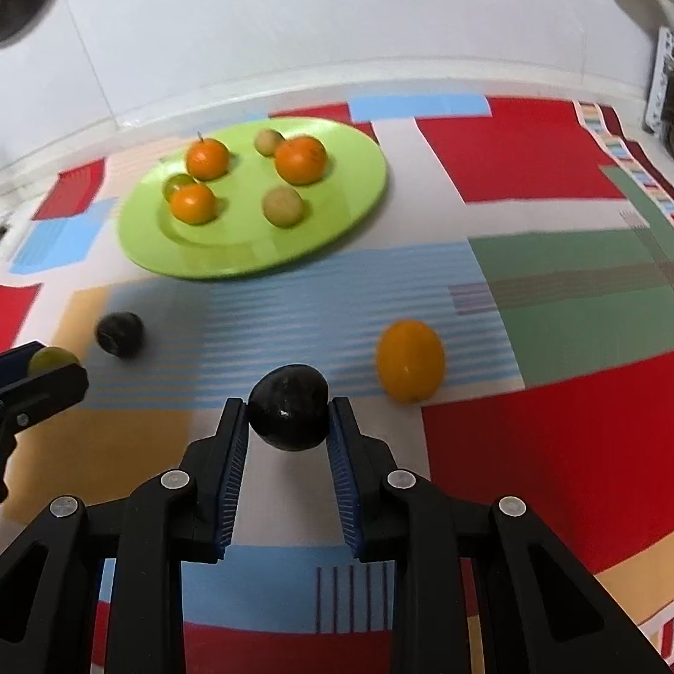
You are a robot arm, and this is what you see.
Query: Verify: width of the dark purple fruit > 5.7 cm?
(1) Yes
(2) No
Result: (2) No
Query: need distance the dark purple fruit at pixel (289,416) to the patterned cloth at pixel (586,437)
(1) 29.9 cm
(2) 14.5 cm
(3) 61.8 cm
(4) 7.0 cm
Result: (2) 14.5 cm
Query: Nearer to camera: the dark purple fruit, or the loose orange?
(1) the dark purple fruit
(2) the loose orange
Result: (1) the dark purple fruit
